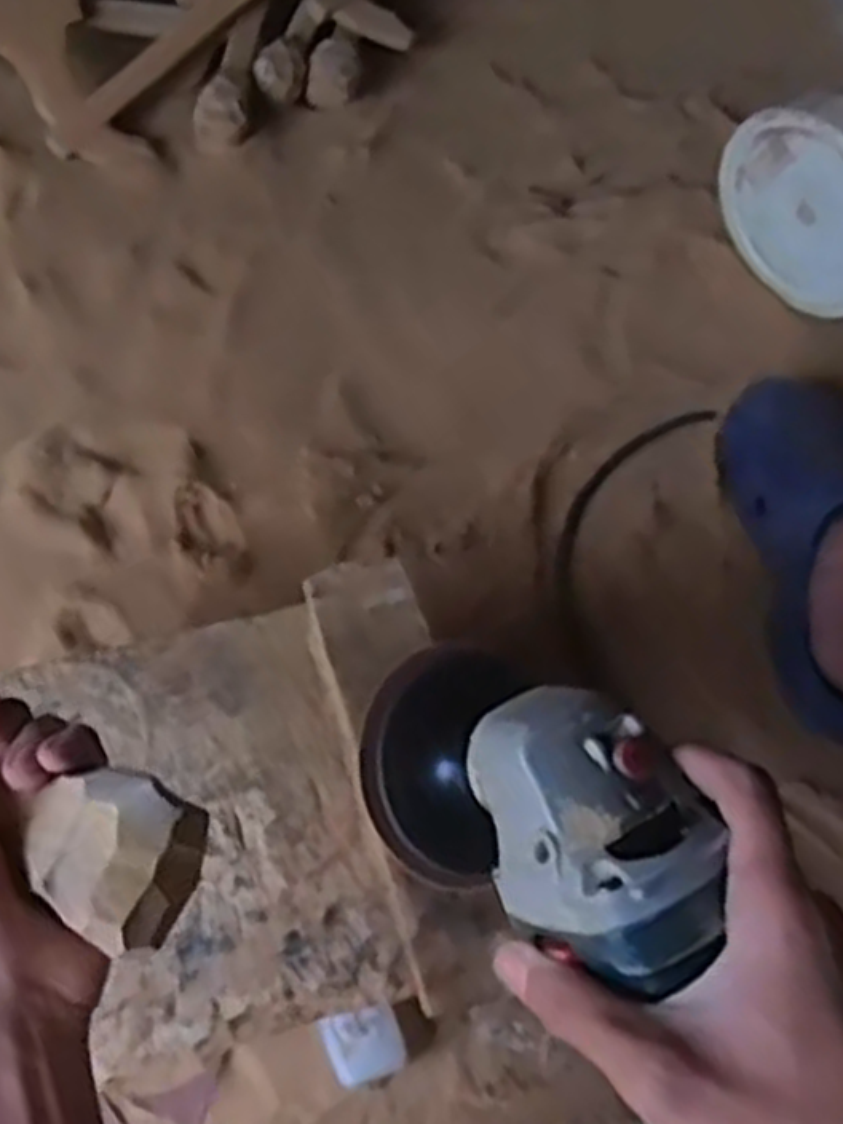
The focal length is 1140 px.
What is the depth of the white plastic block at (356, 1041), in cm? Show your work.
Opposite edges: (327, 1058), (402, 1033)
True span ≈ 4.7 cm
Span in the image = √((402 − 327)² + (1058 − 1033)²) = 79 px
Distance = focal length × true span / span in the image = 1140 × 4.7 / 79 = 67.8 cm
